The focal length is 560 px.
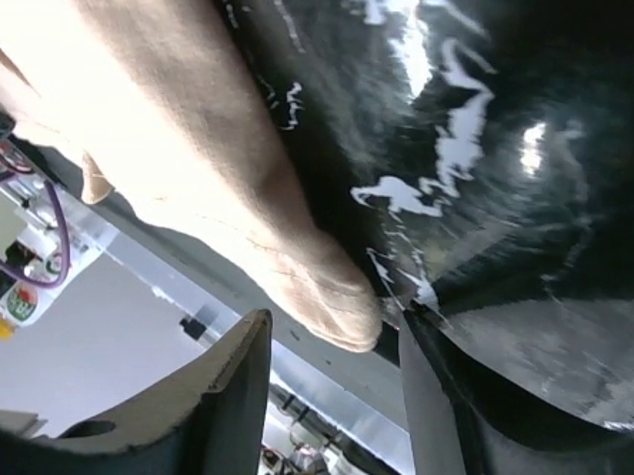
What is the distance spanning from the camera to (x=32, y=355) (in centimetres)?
238.2

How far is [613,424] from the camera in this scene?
0.118 m

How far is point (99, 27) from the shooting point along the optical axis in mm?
85

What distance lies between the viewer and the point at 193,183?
0.120m

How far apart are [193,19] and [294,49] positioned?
0.016m

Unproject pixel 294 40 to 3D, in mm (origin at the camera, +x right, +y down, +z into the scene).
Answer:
(-3, -28, 81)

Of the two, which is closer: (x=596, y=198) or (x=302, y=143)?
(x=596, y=198)

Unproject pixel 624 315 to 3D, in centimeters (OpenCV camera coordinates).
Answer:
(4.6, 1.2, 8.2)

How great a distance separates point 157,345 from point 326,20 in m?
2.444

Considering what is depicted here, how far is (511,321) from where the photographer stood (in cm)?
11.0

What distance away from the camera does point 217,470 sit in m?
0.084

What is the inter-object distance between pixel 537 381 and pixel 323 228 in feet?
0.205

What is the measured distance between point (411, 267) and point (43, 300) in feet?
3.131

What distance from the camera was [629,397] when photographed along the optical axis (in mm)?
103

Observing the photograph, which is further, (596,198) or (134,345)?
(134,345)

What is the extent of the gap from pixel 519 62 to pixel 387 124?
0.028 metres

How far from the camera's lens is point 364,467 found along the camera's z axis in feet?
3.119

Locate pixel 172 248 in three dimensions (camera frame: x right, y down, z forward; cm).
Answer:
(-8.5, 0.7, 33.4)

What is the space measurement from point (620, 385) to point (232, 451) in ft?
0.236

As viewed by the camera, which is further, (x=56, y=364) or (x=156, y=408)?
(x=56, y=364)

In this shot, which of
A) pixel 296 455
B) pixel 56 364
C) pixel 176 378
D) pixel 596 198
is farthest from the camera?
pixel 56 364

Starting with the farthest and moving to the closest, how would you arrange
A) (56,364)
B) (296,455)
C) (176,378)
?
1. (56,364)
2. (296,455)
3. (176,378)

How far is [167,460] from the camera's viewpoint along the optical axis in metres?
0.062
